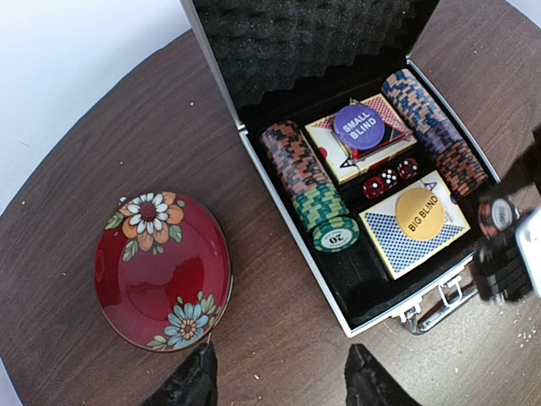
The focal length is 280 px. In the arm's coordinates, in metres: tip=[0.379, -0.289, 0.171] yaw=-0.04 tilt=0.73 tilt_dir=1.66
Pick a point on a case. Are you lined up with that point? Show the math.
Case: at (290, 59)
Going straight down, the gripper lands at: (299, 321)
Gap right in the image ≈ 0.000 m
Gap up in the image ≈ 0.199 m
Image right, in the arm's axes = (cos(yaw), sin(yaw)) = (cos(-0.04), sin(-0.04)) = (0.999, -0.040)
Image up, in the arm's axes = (-sin(yaw), cos(yaw)) = (0.040, 0.999)
Move = gap right * image right + gap up * image up = 0.000 * (0.999, -0.040) + 0.199 * (0.040, 0.999) = (0.008, 0.199) m
Target = tip + move = (0.379, -0.289) + (0.008, 0.199) = (0.387, -0.090) m
Distance to move = sqrt(0.008^2 + 0.199^2) = 0.199 m
Lined up (within 0.02 m)? 0.199 >= 0.02, so no
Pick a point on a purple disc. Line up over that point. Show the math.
Purple disc: at (359, 127)
Going straight down, the gripper lands at: (299, 321)
Gap right in the image ≈ 0.057 m
Gap up in the image ≈ 0.165 m
Image right, in the arm's axes = (cos(yaw), sin(yaw)) = (cos(-0.04), sin(-0.04)) = (0.999, -0.040)
Image up, in the arm's axes = (-sin(yaw), cos(yaw)) = (0.040, 0.999)
Move = gap right * image right + gap up * image up = 0.057 * (0.999, -0.040) + 0.165 * (0.040, 0.999) = (0.064, 0.163) m
Target = tip + move = (0.379, -0.289) + (0.064, 0.163) = (0.443, -0.126) m
Distance to move = sqrt(0.064^2 + 0.163^2) = 0.175 m
Lined up to begin with (within 0.02 m)? 0.175 >= 0.02, so no
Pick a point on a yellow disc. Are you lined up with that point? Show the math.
Yellow disc: at (419, 209)
Going straight down, the gripper lands at: (299, 321)
Gap right in the image ≈ 0.106 m
Gap up in the image ≈ 0.091 m
Image right, in the arm's axes = (cos(yaw), sin(yaw)) = (cos(-0.04), sin(-0.04)) = (0.999, -0.040)
Image up, in the arm's axes = (-sin(yaw), cos(yaw)) = (0.040, 0.999)
Move = gap right * image right + gap up * image up = 0.106 * (0.999, -0.040) + 0.091 * (0.040, 0.999) = (0.110, 0.087) m
Target = tip + move = (0.379, -0.289) + (0.110, 0.087) = (0.489, -0.202) m
Distance to move = sqrt(0.110^2 + 0.087^2) = 0.140 m
Lined up (within 0.02 m)? 0.140 >= 0.02, so no
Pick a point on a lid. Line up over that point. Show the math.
Lid: at (262, 46)
Going straight down, the gripper lands at: (299, 321)
Gap right in the image ≈ -0.017 m
Gap up in the image ≈ 0.184 m
Image right, in the arm's axes = (cos(yaw), sin(yaw)) = (cos(-0.04), sin(-0.04)) = (0.999, -0.040)
Image up, in the arm's axes = (-sin(yaw), cos(yaw)) = (0.040, 0.999)
Move = gap right * image right + gap up * image up = -0.017 * (0.999, -0.040) + 0.184 * (0.040, 0.999) = (-0.010, 0.184) m
Target = tip + move = (0.379, -0.289) + (-0.010, 0.184) = (0.369, -0.105) m
Distance to move = sqrt((-0.010)^2 + 0.184^2) = 0.184 m
Lined up to begin with (within 0.02 m)? 0.184 >= 0.02, so no
